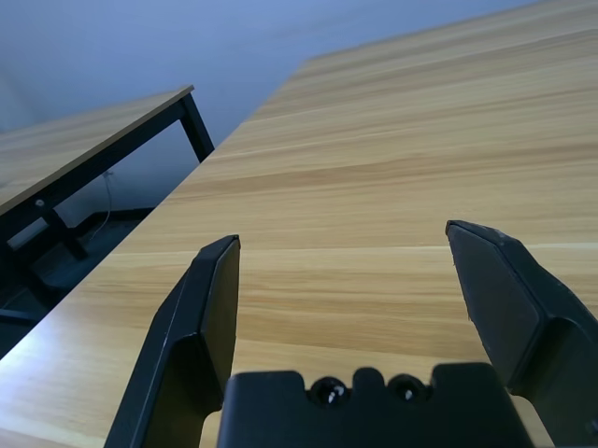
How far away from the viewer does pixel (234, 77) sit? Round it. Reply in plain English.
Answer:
Pixel (234, 77) appears at a camera distance of 5 feet.
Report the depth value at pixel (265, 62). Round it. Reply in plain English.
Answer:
The camera's distance to pixel (265, 62) comes out to 4 feet.
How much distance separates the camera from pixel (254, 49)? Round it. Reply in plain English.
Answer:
The camera sees pixel (254, 49) at a depth of 4 feet.
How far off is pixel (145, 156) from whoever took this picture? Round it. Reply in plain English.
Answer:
Along the camera's viewing axis, pixel (145, 156) is 6 feet out.
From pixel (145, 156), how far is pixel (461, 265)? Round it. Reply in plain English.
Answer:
The estimated distance from pixel (461, 265) to pixel (145, 156) is 6 feet.
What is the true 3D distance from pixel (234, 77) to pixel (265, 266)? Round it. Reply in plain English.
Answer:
A straight line from pixel (234, 77) to pixel (265, 266) would be 4 feet long.
